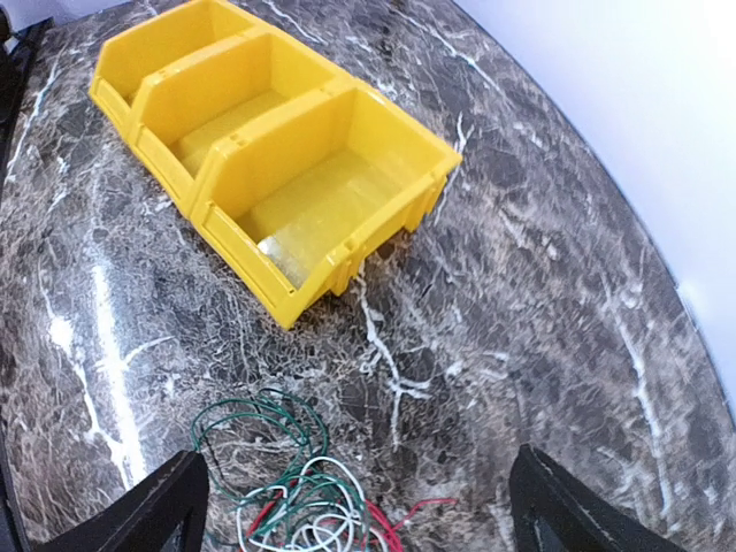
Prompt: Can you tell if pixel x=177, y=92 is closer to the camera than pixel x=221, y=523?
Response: No.

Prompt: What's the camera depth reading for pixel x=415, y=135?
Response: 29.7 centimetres.

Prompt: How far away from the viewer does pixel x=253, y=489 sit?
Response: 24.0 centimetres.

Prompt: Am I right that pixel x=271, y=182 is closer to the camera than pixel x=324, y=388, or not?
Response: No.

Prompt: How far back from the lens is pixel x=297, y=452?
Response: 25.7 centimetres.

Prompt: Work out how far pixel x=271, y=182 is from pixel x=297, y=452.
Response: 21.5 centimetres.

